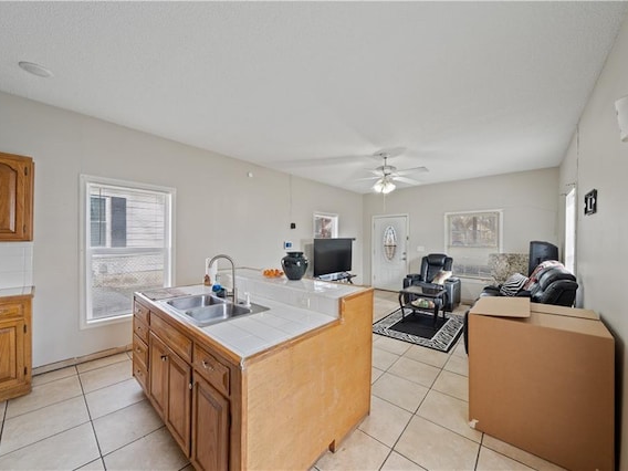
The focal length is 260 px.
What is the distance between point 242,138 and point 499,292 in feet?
13.9

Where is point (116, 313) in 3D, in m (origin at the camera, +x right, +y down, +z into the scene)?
(-2.29, 0.90, 3.01)

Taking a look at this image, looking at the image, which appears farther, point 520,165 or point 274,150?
point 520,165

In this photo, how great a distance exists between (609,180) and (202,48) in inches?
111

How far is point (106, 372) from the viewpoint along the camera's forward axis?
2585 mm

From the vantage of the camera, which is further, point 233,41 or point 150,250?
point 150,250

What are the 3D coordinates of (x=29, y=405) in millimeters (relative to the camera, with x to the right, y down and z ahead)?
(-2282, 1357, 2072)

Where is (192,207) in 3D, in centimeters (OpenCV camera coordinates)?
(-167, -39, 358)

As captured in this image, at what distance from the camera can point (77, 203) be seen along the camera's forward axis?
2.67 meters

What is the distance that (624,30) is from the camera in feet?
5.01

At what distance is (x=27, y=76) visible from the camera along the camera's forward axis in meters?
2.06

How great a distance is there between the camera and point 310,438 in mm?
1482

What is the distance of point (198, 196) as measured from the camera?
364cm

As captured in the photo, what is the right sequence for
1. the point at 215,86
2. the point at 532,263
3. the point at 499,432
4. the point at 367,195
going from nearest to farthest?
the point at 499,432 < the point at 215,86 < the point at 532,263 < the point at 367,195

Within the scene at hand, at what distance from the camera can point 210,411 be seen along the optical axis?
1.30 m

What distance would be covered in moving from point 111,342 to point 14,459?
4.64 ft

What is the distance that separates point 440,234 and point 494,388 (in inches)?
174

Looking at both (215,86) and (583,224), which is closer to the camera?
(215,86)

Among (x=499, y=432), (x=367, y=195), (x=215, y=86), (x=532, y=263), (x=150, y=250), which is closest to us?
(x=499, y=432)

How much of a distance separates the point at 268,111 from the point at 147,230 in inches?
82.0

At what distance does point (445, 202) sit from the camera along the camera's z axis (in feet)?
19.0

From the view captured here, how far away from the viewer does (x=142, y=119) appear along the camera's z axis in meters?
2.79

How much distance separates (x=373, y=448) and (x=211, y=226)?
318 cm
